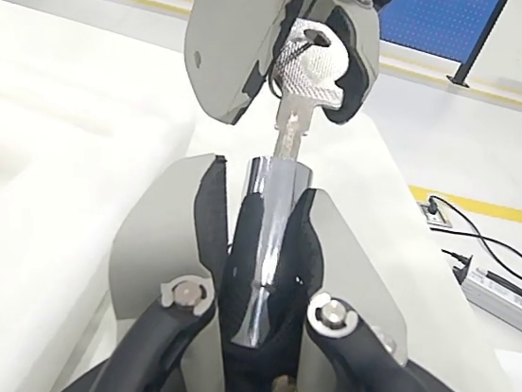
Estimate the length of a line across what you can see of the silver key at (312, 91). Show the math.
Physical span ≈ 1.9 cm
Edge pixels: (279, 86), (342, 96)
Apparent span = sqrt((342 - 279)^2 + (96 - 86)^2) = 64 px
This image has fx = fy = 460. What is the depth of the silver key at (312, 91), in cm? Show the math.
Distance = focal length * physical span / apparent span = 460 * 1.9 / 64 = 13.7 cm
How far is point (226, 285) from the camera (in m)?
0.11
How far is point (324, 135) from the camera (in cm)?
54.5
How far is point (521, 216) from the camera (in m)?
1.98
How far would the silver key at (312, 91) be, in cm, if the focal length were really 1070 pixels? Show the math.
Distance = focal length * physical span / apparent span = 1070 * 1.9 / 64 = 31.8 cm
